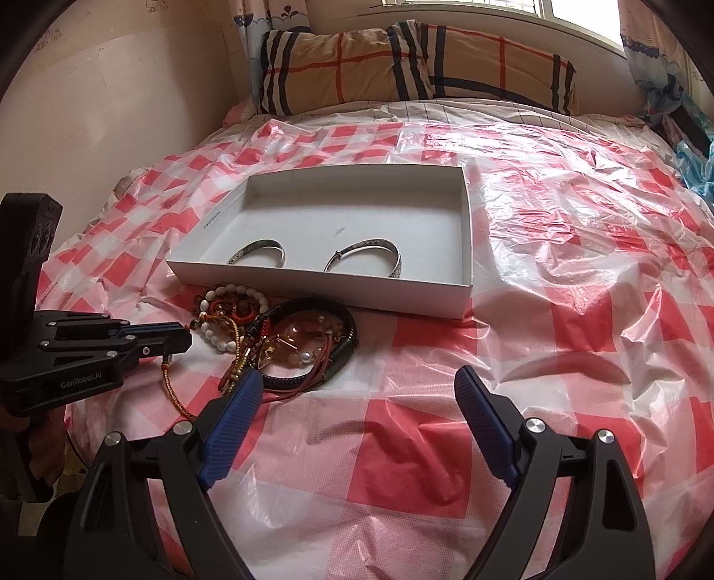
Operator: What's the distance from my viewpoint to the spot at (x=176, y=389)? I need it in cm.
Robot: 15
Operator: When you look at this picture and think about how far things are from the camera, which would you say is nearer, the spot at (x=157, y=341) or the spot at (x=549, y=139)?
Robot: spot at (x=157, y=341)
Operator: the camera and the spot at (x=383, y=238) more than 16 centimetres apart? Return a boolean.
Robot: true
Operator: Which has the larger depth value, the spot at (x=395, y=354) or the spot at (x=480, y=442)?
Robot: spot at (x=395, y=354)
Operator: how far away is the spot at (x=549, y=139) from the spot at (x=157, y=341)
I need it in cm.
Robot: 71
